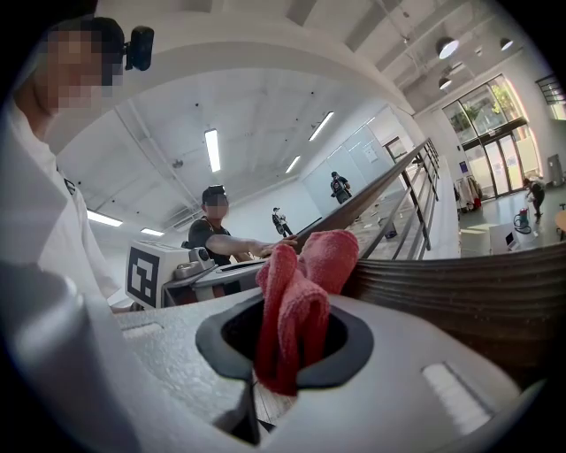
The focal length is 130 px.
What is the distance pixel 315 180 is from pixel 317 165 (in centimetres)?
67.6

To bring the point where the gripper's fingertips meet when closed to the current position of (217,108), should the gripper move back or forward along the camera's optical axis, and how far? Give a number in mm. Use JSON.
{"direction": "forward", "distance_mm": 1855}

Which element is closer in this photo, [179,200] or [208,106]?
[208,106]

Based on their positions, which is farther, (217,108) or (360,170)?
(360,170)

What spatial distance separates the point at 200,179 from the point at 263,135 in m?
2.352

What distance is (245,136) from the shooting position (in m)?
3.227

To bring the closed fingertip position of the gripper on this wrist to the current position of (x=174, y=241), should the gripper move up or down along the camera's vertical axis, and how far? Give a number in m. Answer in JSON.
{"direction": "down", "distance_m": 0.705}

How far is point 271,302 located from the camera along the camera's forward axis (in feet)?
0.255

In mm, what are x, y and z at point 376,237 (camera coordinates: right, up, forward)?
(431, -78, 582)

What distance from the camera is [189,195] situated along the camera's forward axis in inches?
150.46

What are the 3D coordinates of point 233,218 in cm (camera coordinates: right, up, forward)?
(-211.7, 14.3, 500.1)

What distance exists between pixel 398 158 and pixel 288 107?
5.915 metres

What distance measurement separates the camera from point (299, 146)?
5122 mm

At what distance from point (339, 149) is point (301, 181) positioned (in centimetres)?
224.4

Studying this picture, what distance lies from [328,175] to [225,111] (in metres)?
4.279

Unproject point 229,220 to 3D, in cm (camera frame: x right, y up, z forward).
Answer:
(-227.7, 3.9, 493.9)

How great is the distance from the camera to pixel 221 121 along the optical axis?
7.661 ft

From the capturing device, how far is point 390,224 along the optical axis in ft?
2.174

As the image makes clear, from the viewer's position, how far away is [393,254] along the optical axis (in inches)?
24.78

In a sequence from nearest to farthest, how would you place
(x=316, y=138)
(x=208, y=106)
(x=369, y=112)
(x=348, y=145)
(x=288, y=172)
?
(x=208, y=106) → (x=369, y=112) → (x=348, y=145) → (x=316, y=138) → (x=288, y=172)

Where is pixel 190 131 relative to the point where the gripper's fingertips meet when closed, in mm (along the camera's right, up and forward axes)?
(-1971, 1887, 1940)

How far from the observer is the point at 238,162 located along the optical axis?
413.9 centimetres

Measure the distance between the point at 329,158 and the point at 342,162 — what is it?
0.603 m

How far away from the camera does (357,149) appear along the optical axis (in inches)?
151.30

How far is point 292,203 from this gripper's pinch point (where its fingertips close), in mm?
5623

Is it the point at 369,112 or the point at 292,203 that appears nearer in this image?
the point at 369,112

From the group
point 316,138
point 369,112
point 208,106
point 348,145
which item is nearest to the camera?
point 208,106
